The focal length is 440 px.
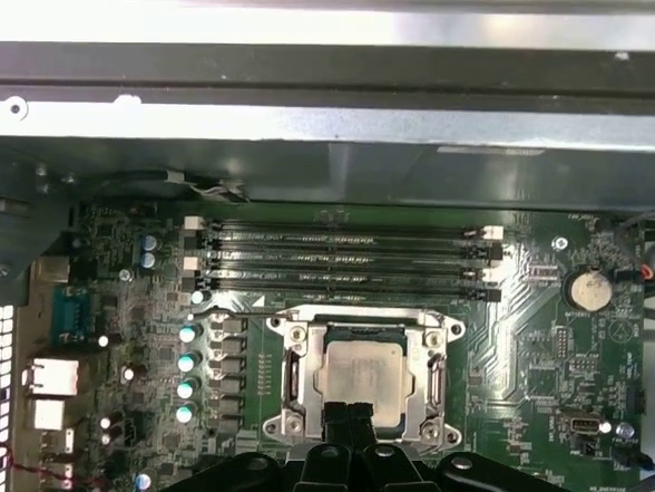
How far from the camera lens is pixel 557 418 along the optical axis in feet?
0.746

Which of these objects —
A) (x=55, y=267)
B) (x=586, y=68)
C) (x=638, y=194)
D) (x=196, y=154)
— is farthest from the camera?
(x=55, y=267)

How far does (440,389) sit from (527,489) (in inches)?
5.03

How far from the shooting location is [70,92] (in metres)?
0.086

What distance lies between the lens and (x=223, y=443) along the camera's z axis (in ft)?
0.755

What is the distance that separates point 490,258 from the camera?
0.704ft

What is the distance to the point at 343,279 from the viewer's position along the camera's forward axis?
0.231 m

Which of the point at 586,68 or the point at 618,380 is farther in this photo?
the point at 618,380

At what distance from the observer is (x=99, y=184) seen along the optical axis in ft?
0.594

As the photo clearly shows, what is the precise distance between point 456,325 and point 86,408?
0.647 ft

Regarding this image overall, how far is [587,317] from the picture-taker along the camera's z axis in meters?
0.229

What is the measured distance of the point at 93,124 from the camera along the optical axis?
86 mm

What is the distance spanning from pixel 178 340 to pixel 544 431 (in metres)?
0.196

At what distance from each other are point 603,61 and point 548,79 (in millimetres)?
10

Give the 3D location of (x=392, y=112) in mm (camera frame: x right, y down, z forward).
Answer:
(12, -25, 85)

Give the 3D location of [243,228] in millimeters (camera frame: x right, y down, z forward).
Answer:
(-44, -9, 233)

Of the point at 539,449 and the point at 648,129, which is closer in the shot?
the point at 648,129

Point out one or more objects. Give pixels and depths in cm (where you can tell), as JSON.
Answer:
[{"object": "green motherboard", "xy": [533, 348], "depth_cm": 22.9}, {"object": "grey case wall", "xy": [321, 146]}, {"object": "cpu", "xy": [360, 372], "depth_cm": 22.2}, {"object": "cover", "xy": [300, 369], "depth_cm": 22.4}]
